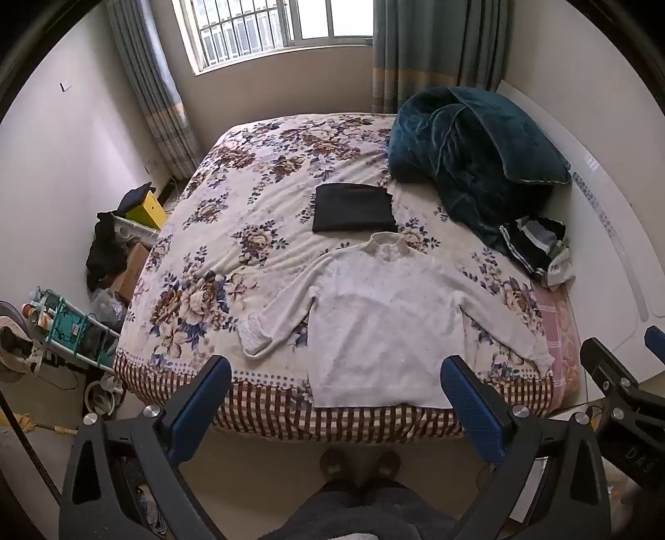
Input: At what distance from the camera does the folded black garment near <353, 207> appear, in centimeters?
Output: Approximately 88.3 centimeters.
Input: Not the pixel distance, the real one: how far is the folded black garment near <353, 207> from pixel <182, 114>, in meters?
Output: Approximately 1.712 meters.
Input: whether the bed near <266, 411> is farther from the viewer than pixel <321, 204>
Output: No.
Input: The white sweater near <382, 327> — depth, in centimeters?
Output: Approximately 70.4 centimeters.
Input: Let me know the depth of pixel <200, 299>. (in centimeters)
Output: Approximately 77.2 centimeters.
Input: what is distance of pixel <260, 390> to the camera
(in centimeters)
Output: Approximately 63.7 centimeters.
